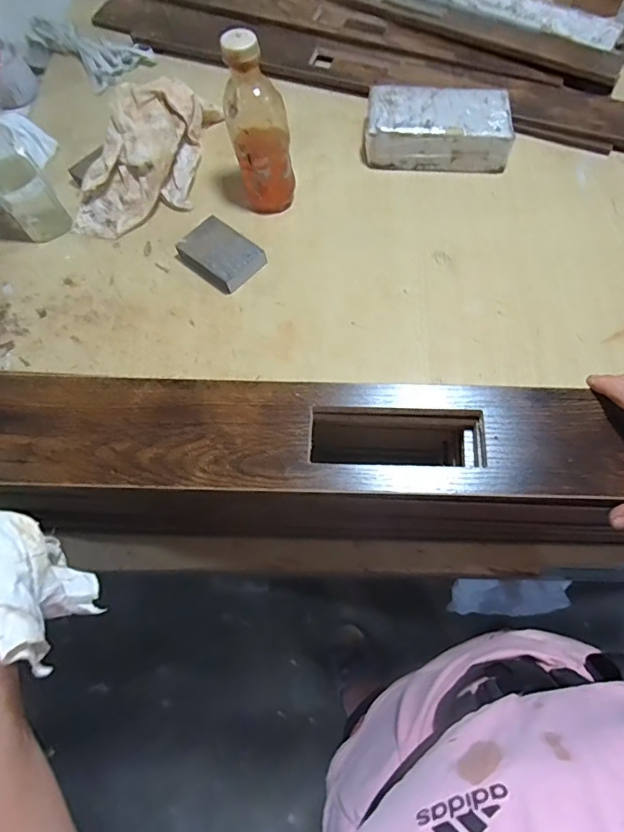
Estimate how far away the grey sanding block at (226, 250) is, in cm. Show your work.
Edge pixels: (189, 231), (251, 278)
Physical size: about 10.2 cm
Size in pixels = sqrt((251 - 189)^2 + (278 - 231)^2) = 78 px
Focal length: about 480 px
Depth = focal length * physical size / size in pixels = 480 * 10.2 / 78 = 62.8 cm
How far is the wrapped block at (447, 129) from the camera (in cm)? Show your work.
Edge pixels: (363, 126), (514, 132)
Physical size: about 22.1 cm
Size in pixels = sqrt((514 - 363)^2 + (132 - 126)^2) = 151 px
Depth = focal length * physical size / size in pixels = 480 * 22.1 / 151 = 70.3 cm
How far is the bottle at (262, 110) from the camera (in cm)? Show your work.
Edge pixels: (239, 27), (272, 213)
Physical size: about 23.3 cm
Size in pixels = sqrt((272 - 239)^2 + (213 - 27)^2) = 189 px
Depth = focal length * physical size / size in pixels = 480 * 23.3 / 189 = 59.2 cm
